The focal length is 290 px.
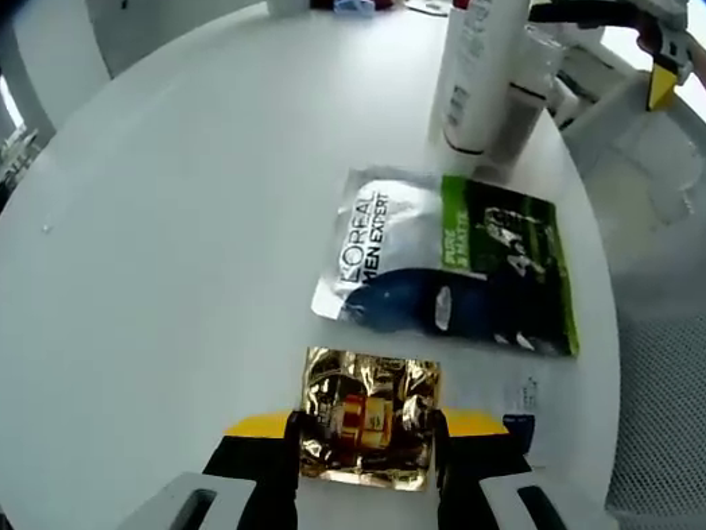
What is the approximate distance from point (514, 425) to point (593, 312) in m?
0.101

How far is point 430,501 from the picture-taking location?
0.315 feet

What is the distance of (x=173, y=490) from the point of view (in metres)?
0.044

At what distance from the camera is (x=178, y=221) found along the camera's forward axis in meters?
0.178

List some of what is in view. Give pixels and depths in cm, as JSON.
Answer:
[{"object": "white table", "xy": [167, 256], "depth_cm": 16.4}, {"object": "gold sachet", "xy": [371, 418], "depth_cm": 11.2}]

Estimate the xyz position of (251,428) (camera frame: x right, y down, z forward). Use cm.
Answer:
(-3.5, 5.5, 8.1)

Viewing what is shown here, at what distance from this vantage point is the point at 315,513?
9.4 cm

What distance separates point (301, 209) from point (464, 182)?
0.368 feet

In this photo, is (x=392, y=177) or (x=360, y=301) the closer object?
(x=360, y=301)

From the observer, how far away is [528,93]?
0.409ft

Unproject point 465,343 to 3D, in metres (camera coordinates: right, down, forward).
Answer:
(0.058, 0.039, 0.134)

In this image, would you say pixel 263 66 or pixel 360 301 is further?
pixel 263 66

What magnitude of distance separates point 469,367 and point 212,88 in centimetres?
42.2

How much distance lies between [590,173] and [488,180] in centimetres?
16.7

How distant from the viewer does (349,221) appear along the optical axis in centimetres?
17.1

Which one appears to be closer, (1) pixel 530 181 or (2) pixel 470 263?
(2) pixel 470 263

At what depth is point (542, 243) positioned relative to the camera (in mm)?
164

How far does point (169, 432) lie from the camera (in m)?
0.110
